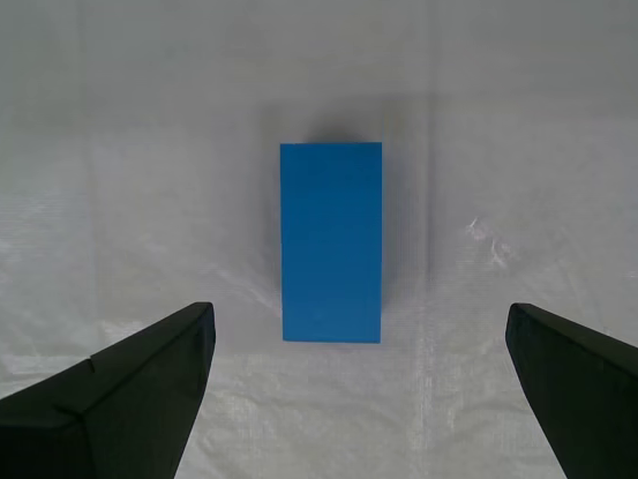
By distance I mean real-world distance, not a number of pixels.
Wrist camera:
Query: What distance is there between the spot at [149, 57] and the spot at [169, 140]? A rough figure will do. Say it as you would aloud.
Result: Four centimetres.
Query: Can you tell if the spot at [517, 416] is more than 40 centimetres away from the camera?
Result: No.
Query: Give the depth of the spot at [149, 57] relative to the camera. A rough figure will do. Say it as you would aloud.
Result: Twenty-two centimetres.
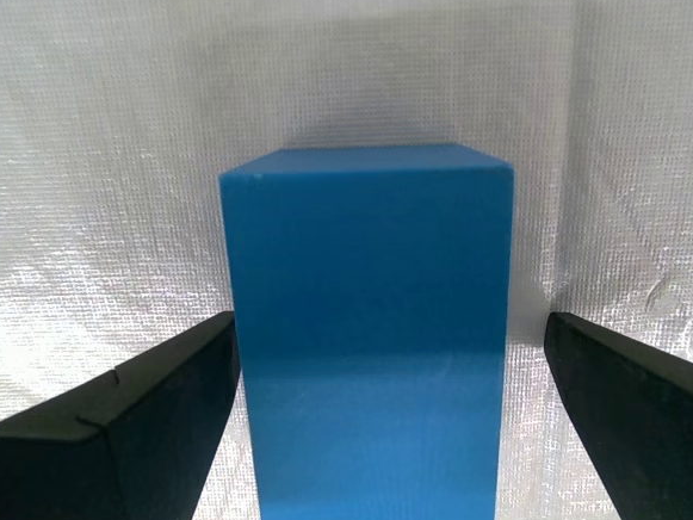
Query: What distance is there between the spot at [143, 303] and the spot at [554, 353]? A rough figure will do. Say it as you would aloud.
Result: Nine centimetres.
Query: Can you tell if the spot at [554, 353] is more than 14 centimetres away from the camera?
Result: No.
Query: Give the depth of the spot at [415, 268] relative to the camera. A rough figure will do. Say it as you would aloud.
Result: Seven centimetres.
